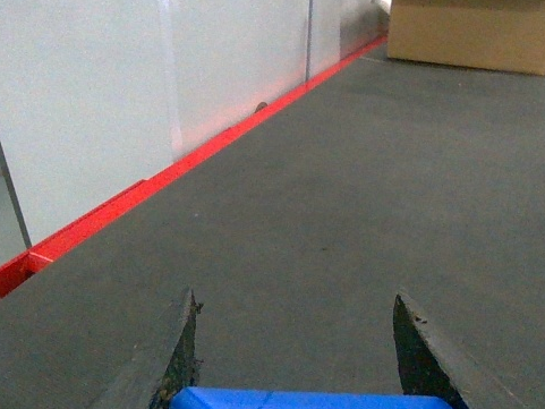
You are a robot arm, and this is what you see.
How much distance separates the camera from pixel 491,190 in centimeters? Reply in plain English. 68cm or so.
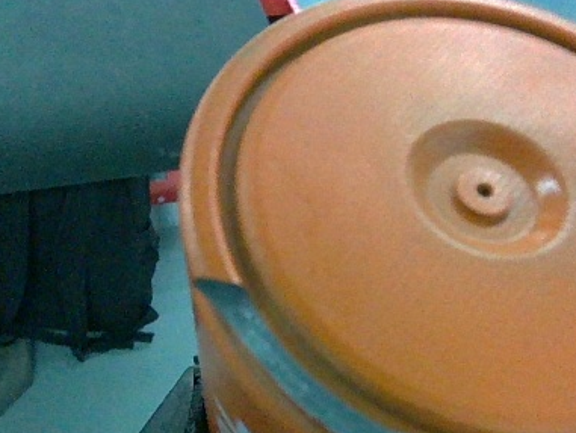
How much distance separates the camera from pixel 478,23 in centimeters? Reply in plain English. 7cm or so.
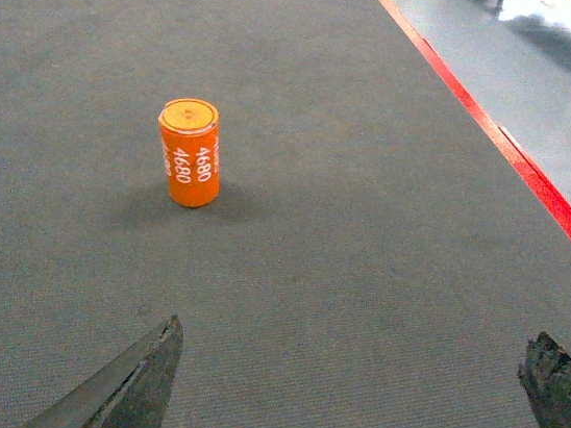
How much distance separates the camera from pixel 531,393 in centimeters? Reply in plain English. 9cm or so.
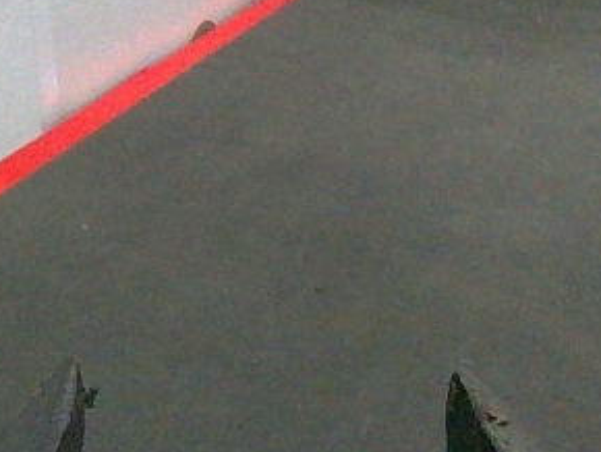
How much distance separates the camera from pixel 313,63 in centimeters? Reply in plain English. 92cm or so.
